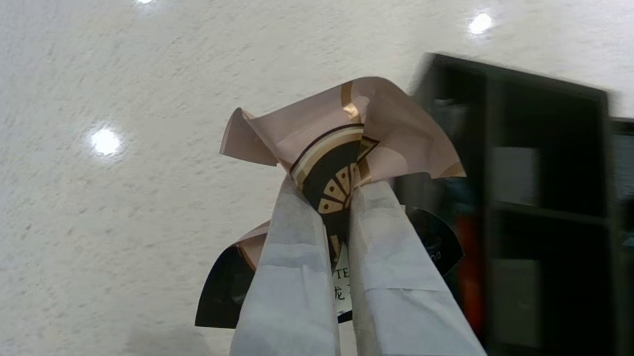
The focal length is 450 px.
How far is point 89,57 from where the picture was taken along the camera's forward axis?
371mm

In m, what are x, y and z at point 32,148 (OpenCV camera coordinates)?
(-0.226, -0.023, 0.346)

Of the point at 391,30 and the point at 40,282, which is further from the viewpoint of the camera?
the point at 391,30

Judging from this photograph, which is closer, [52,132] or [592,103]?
[592,103]

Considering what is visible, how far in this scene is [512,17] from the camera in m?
0.39

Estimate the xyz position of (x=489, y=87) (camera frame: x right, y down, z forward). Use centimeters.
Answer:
(10.0, -5.3, 27.2)

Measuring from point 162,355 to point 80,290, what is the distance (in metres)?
0.08

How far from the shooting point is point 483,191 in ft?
0.83

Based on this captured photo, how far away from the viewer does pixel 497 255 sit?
0.25 metres

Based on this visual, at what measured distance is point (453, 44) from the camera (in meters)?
0.38

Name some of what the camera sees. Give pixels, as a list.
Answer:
- pale pink tea sachet (330, 122)
- black compartmented box (538, 205)

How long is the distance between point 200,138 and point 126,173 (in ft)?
0.21

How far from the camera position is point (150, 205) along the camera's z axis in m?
0.34

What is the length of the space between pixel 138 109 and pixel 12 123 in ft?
0.34

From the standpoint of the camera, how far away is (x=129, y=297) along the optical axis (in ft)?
1.03

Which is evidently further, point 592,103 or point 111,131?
point 111,131

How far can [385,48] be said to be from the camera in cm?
37.9

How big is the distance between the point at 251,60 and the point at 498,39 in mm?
203
